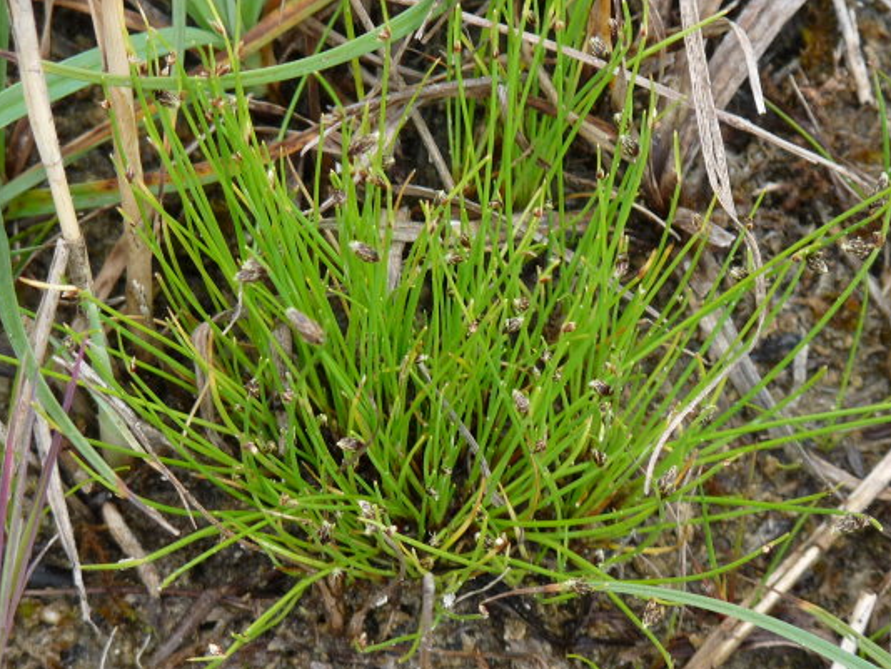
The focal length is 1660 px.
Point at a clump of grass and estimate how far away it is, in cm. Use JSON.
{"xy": [444, 339], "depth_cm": 22.8}
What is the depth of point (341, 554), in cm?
23.0
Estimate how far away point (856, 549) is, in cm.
25.4
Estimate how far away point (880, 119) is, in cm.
27.3
